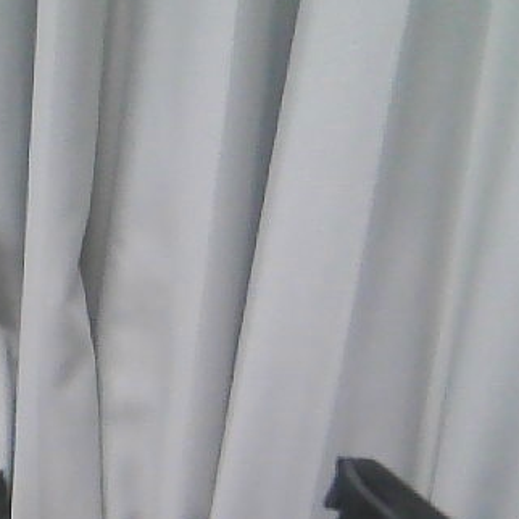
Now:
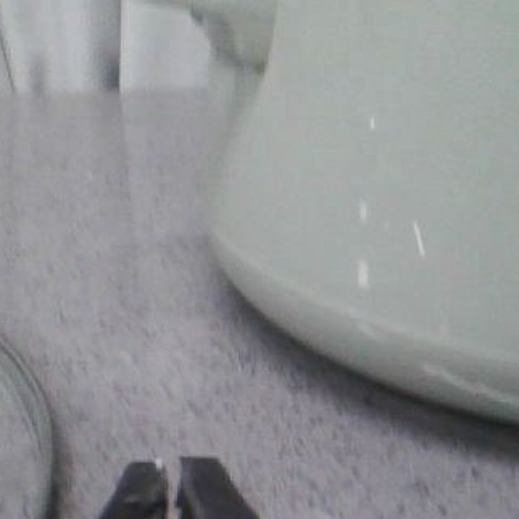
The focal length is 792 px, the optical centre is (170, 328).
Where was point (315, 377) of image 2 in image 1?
out of view
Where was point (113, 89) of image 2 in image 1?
out of view
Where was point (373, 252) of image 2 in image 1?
out of view
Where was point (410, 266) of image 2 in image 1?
out of view
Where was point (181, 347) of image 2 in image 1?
out of view
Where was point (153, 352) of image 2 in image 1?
out of view
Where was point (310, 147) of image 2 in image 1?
out of view
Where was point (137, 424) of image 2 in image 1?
out of view
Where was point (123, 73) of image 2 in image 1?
out of view
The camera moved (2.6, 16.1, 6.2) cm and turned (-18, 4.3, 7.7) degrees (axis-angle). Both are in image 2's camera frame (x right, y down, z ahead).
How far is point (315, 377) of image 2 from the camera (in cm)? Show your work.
In image 1: out of view, so can't triangulate
Estimated depth ≈ 26.6 cm
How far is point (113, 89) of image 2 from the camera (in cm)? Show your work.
In image 1: out of view, so can't triangulate
Estimated depth ≈ 62.5 cm
